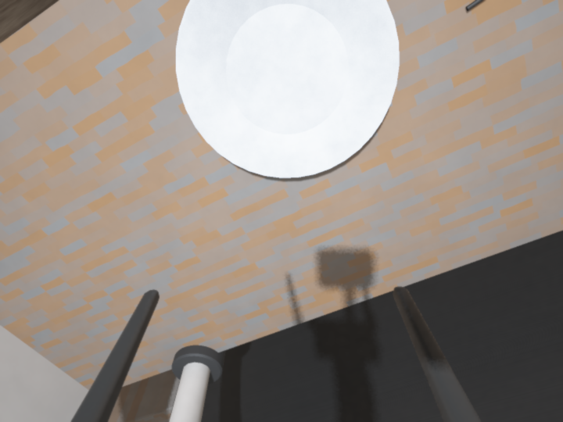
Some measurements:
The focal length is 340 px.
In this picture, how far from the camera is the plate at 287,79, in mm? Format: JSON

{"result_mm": 376}

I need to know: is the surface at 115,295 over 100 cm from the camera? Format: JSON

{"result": false}

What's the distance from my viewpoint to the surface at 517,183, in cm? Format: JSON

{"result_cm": 44.6}

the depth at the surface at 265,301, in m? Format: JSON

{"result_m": 0.552}

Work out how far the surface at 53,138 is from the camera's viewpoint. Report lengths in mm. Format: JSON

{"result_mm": 414}

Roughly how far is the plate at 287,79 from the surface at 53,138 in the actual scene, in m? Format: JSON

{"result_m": 0.289}

